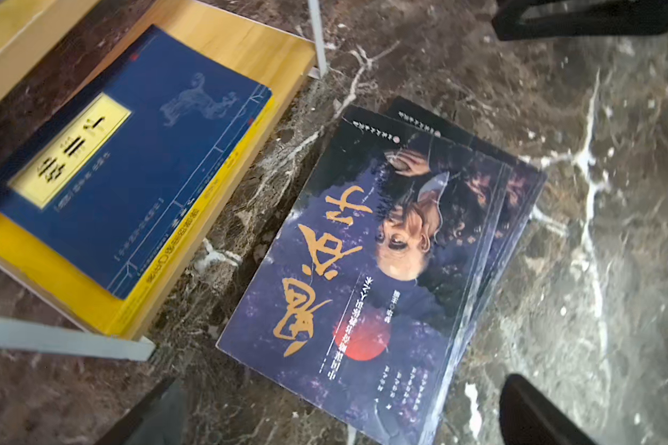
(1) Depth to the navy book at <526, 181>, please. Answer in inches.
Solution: 12
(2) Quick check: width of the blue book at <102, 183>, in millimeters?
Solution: 182
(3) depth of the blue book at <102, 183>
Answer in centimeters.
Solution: 27
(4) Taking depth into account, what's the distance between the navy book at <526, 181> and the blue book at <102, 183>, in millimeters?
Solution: 331
